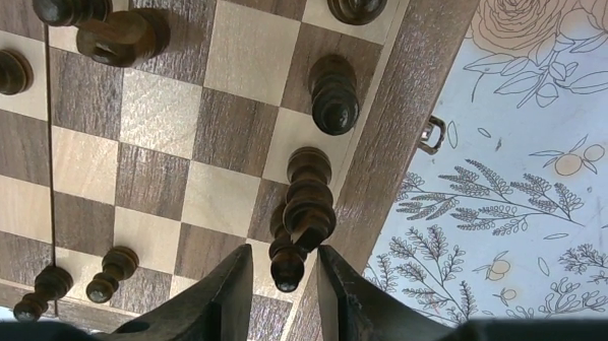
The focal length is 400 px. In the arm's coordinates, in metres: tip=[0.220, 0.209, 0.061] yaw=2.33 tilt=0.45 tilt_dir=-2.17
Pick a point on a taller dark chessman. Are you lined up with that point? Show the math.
Taller dark chessman: at (3, 71)
Going straight down, the gripper lands at: (282, 257)
Error right in the picture ≈ -0.100 m
Error up in the picture ≈ 0.066 m
Picture right, in the arm's axes = (cos(yaw), sin(yaw)) = (cos(2.33), sin(2.33)) = (-0.688, 0.725)
Picture up, in the arm's axes = (-sin(yaw), cos(yaw)) = (-0.725, -0.688)
Move = error right × picture right + error up × picture up = -0.100 × (-0.688, 0.725) + 0.066 × (-0.725, -0.688) = (0.021, -0.118) m
Goal = tip + move = (0.220, 0.209) + (0.021, -0.118) = (0.241, 0.091) m
Distance to move = √(0.021² + (-0.118)²) = 0.120 m
Lined up (within 0.02 m)? 0.120 ≥ 0.02, so no
